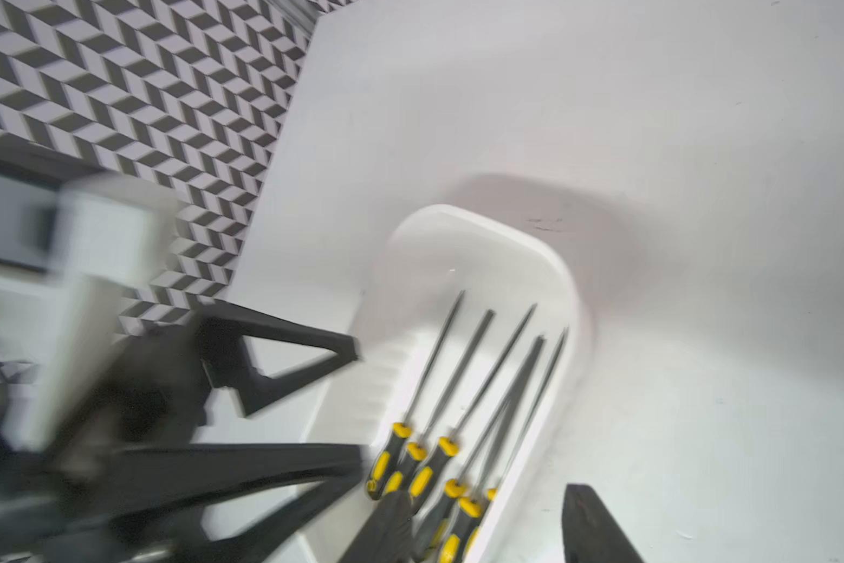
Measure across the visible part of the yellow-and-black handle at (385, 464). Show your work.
True size ≈ 6.1 cm
Opposite edges: (370, 496), (404, 424)
Size in the image = sqrt((404 - 370)^2 + (496 - 424)^2) = 80 px
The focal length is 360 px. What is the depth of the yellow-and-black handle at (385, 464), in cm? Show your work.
Depth = focal length * true size / size in the image = 360 * 6.1 / 80 = 27.4 cm
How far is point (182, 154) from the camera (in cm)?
52.6
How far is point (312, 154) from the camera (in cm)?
48.4
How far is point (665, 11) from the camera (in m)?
0.258
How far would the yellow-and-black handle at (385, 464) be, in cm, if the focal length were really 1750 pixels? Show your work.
Depth = focal length * true size / size in the image = 1750 * 6.1 / 80 = 133.4 cm
